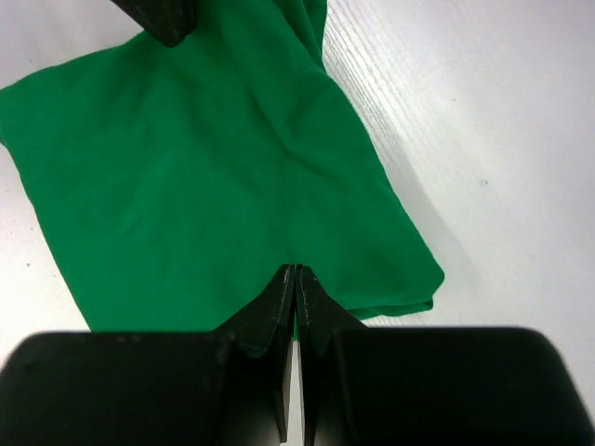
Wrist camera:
- depth at point (x=578, y=257): 0.218 m.
- point (x=128, y=275) range from camera: 0.191 m.
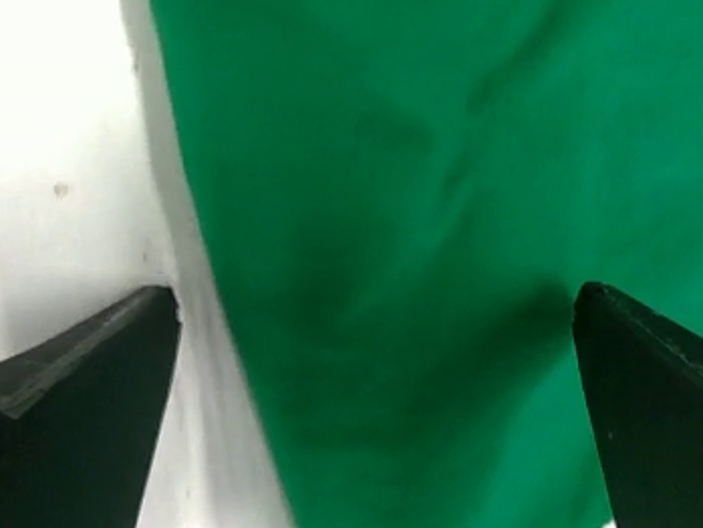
- depth at point (x=154, y=65): 0.134 m.
- point (x=194, y=381) range from camera: 0.163 m.
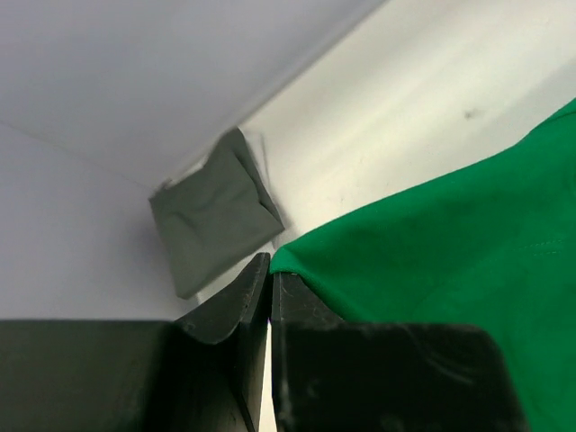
- depth at point (x=492, y=137): 0.418 m.
- point (x=85, y=66) range from camera: 0.490 m.
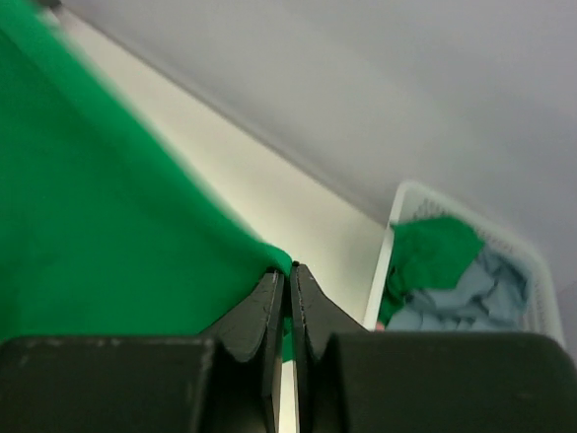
- depth at point (x=472, y=24): 0.464 m.
- point (x=464, y=305) range from camera: 0.470 m.
